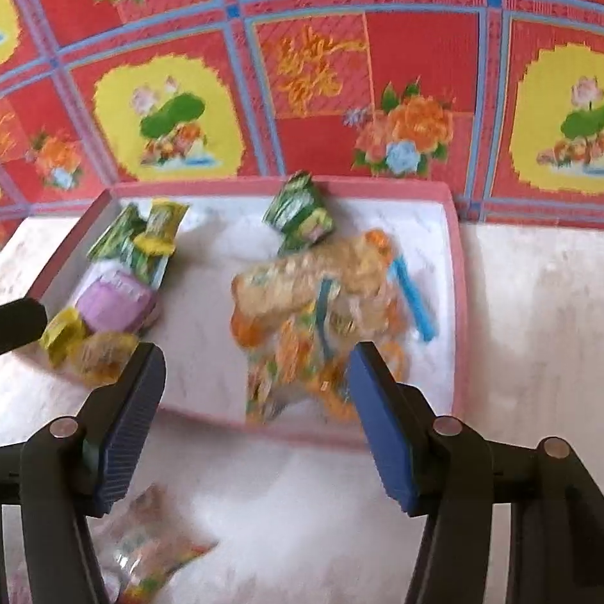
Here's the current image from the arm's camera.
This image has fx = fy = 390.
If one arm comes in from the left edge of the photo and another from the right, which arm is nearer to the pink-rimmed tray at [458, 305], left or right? right
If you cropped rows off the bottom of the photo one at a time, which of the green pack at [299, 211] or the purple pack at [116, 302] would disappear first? the purple pack
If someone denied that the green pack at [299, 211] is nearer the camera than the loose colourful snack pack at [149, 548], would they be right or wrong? right
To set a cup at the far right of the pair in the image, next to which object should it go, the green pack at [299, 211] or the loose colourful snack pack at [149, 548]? the green pack
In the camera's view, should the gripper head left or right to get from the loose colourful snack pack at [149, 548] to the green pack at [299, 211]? right
